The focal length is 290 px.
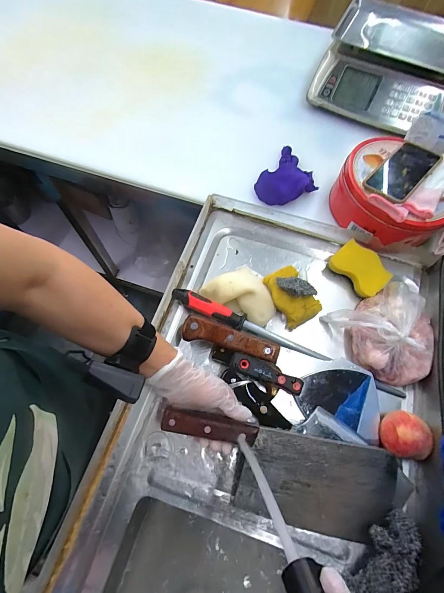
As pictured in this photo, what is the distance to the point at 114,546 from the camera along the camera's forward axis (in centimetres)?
41.6

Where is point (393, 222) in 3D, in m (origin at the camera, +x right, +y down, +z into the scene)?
(0.300, -0.130, 0.513)

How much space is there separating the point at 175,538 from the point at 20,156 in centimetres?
92.4

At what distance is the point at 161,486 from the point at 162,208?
104.5cm

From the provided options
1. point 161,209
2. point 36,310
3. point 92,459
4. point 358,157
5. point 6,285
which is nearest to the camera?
point 6,285

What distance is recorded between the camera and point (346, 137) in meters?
0.761

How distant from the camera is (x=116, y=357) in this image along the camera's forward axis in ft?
1.204

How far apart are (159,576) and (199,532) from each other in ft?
0.324

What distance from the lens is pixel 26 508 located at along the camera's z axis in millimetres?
212

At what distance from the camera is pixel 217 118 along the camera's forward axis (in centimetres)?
86.8

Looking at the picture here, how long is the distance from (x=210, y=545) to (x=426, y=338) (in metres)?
0.548

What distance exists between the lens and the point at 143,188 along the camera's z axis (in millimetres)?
674

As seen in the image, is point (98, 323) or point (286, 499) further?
point (286, 499)

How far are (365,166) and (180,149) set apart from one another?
692 mm

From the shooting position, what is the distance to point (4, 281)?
0.282 meters

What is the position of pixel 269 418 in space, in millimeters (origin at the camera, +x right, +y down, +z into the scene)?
(71, 184, 444)

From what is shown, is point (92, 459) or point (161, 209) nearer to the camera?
point (92, 459)

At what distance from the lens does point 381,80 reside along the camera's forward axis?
2.272ft

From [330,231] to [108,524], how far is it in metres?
0.616

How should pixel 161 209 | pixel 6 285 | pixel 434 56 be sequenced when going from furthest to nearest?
pixel 161 209, pixel 434 56, pixel 6 285

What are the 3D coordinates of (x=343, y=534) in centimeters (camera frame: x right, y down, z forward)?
(17.4, 34.0, 42.0)

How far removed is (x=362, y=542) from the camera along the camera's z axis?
0.417 m

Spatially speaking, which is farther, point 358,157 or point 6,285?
point 358,157
